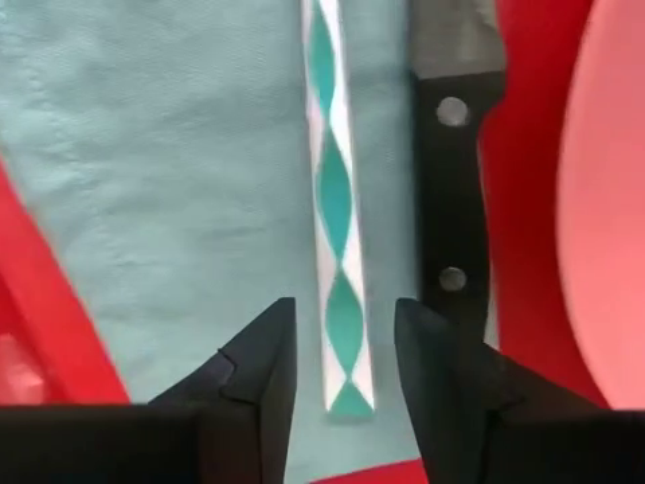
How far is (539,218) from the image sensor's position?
0.363ft

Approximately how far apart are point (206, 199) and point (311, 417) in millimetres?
76

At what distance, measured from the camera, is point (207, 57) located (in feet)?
0.344

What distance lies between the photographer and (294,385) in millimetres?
98

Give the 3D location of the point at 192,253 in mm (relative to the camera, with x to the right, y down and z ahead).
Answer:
(-38, 3, 125)

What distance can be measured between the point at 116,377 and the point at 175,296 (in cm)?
4.2

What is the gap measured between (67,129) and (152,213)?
30 mm

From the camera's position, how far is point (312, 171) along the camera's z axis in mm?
114

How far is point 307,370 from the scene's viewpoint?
0.130 m

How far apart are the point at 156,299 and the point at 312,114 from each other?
0.238ft

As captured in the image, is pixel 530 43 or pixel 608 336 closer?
pixel 530 43

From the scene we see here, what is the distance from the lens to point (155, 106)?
4.33 inches

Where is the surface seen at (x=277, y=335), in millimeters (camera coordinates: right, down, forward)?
(-9, 18, 82)

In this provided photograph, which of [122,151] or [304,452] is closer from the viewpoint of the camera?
[122,151]

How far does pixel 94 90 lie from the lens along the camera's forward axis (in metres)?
0.109

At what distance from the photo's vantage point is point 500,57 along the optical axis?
9.9 cm

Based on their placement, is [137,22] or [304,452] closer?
[137,22]
